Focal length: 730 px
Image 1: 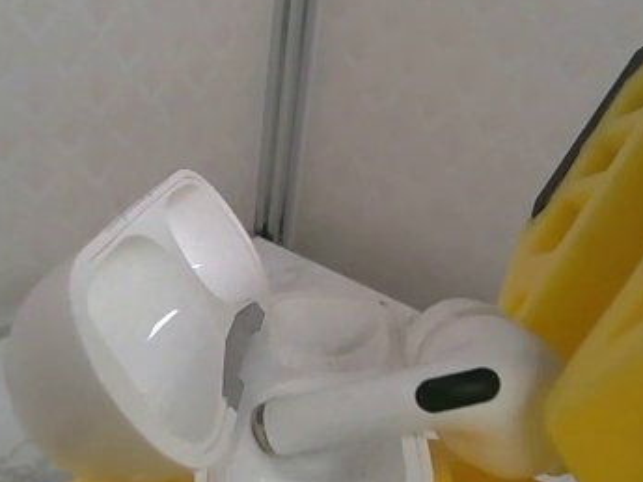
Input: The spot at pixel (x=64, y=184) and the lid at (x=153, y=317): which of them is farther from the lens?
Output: The spot at pixel (x=64, y=184) lies farther out.
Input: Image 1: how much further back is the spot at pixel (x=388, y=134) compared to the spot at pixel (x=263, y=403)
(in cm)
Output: That's about 72.8 cm.
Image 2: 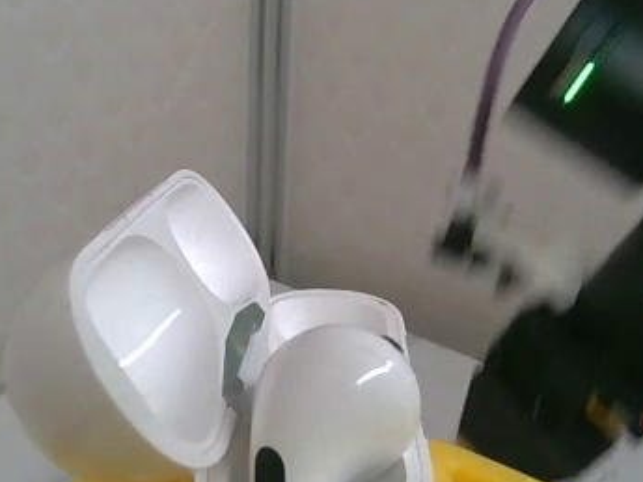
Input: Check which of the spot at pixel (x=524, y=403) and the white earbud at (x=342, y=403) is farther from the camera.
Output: the spot at pixel (x=524, y=403)
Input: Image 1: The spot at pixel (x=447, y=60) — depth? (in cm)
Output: Around 73.7 cm.
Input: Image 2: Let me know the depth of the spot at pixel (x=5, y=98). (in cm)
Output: About 60.1 cm from the camera.
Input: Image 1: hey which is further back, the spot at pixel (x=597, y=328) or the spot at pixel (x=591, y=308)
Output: The spot at pixel (x=591, y=308), I'd say.
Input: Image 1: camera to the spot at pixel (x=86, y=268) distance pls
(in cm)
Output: Estimated at 6.1 cm.
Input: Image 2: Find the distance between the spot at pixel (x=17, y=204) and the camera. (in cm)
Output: Somewhere near 64.3 cm.
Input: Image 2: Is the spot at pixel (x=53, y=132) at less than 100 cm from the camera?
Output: Yep.
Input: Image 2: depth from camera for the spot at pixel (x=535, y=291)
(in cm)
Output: The camera is 31.9 cm from the spot at pixel (x=535, y=291).
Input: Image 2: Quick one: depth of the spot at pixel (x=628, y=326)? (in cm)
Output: Somewhere near 28.4 cm.
